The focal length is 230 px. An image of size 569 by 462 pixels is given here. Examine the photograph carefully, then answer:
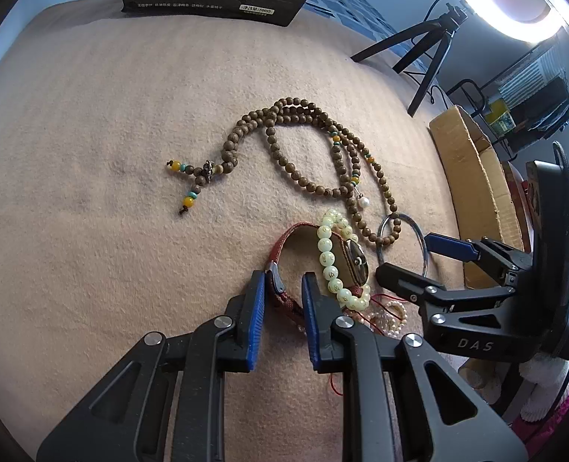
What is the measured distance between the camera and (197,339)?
0.068 m

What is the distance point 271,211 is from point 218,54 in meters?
0.164

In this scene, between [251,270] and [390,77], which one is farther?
[390,77]

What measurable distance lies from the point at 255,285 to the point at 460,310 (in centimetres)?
11.8

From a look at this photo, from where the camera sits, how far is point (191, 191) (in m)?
0.120

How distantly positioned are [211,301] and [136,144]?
0.350 ft

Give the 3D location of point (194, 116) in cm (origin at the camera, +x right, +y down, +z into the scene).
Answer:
(-6.3, -8.0, 13.7)

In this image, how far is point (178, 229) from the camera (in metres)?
0.116

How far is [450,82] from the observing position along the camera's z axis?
1.346 metres

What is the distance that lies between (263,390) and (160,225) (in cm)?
11.1

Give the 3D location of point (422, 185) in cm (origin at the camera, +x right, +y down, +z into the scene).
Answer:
(15.4, -5.0, 21.9)

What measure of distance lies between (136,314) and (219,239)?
0.209ft

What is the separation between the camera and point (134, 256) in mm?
103

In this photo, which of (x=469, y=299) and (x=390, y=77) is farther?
(x=390, y=77)

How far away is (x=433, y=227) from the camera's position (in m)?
0.208

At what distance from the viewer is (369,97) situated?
0.764 feet

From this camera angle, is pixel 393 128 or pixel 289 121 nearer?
pixel 289 121

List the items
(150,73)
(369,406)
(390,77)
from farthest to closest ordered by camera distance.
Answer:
(390,77) > (150,73) > (369,406)

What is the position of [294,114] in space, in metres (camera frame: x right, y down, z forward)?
(0.009, -0.092, 0.166)

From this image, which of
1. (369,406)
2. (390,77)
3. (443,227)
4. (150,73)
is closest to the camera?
(369,406)

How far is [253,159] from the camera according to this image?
146mm

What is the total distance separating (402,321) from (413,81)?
0.445 meters

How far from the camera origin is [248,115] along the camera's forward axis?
0.146m
